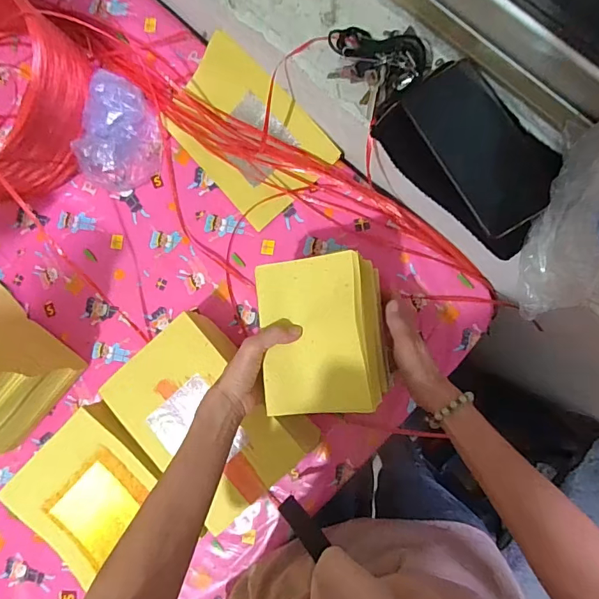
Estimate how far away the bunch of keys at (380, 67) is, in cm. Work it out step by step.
Edge pixels: (330, 47), (430, 48)
Actual span ≈ 10.4 cm
Apparent span = √((430 - 330)² + (48 - 47)²) = 100 px
Focal length ≈ 440 px
Distance from the camera = focal length × actual span / apparent span = 440 × 10.4 / 100 = 45.8 cm
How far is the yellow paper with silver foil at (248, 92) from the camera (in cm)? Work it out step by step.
Edge pixels: (214, 34), (335, 164)
Actual span ≈ 24.7 cm
Apparent span = √((335 - 214)² + (164 - 34)²) = 178 px
Distance from the camera = focal length × actual span / apparent span = 440 × 24.7 / 178 = 61.1 cm
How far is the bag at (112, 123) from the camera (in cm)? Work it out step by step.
Edge pixels: (115, 74), (115, 194)
Actual span ≈ 16.8 cm
Apparent span = 194 - 74 = 120 px
Distance from the camera = focal length × actual span / apparent span = 440 × 16.8 / 120 = 61.6 cm
